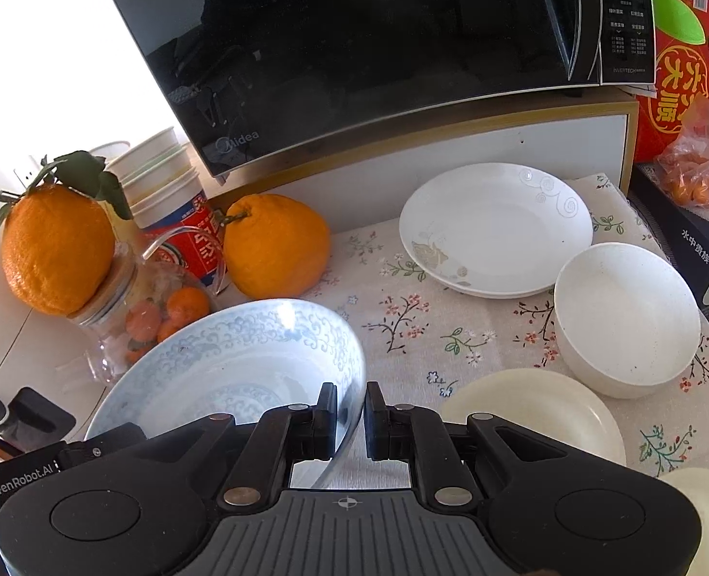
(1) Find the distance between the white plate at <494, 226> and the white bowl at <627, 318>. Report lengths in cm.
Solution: Roughly 15.4 cm.
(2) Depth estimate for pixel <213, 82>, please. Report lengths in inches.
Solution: That's 9.5 in.
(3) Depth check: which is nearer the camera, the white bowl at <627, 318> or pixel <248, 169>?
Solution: The nearer one is the white bowl at <627, 318>.
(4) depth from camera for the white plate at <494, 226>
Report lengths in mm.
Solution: 327 mm from the camera.
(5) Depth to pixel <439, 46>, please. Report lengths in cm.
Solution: I'd say 23.5 cm.
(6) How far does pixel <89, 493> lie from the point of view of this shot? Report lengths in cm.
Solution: About 4.4 cm from the camera.
